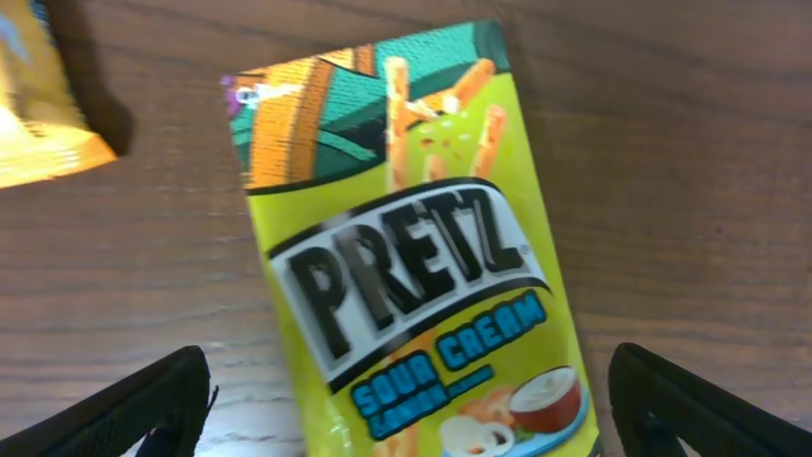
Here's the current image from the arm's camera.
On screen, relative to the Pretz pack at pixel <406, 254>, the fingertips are lower.
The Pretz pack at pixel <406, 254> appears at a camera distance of 4 inches.
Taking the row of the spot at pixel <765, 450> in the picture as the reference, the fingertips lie above it.
